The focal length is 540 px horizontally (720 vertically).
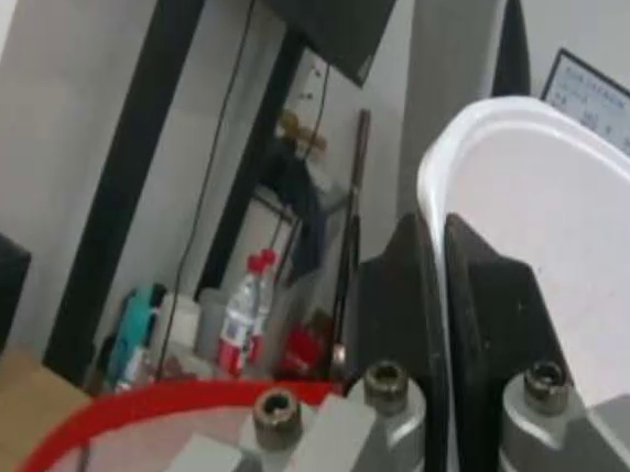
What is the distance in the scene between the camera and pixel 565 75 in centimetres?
200.7

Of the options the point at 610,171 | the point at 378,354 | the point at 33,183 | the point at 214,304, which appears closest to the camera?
the point at 378,354

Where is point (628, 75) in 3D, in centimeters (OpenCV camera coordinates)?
(133.1, -51.6, 212.4)

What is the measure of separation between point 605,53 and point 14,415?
230.6 cm

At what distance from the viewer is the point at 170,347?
968 millimetres

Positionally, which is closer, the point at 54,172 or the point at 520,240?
the point at 520,240

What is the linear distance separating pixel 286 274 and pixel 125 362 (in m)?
0.789

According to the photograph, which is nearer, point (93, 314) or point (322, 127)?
point (93, 314)

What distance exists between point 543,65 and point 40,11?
6.720ft

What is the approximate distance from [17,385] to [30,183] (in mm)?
214

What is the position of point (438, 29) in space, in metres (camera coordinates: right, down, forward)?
(0.352, -0.438, 1.488)

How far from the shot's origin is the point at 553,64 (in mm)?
2057

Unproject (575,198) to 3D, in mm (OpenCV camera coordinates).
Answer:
(96, -10, 187)

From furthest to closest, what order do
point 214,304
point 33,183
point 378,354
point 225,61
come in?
point 214,304 → point 225,61 → point 33,183 → point 378,354

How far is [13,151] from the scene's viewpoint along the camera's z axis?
68.8 centimetres

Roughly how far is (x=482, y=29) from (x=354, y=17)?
0.388m

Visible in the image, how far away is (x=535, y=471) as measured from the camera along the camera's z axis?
0.079 meters

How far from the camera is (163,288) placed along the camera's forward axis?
42.08 inches

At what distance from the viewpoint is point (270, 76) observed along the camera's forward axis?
1178mm

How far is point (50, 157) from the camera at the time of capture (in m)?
0.742

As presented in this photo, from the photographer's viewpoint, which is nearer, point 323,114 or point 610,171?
point 610,171

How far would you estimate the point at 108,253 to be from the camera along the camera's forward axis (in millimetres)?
773

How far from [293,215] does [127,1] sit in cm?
93.3
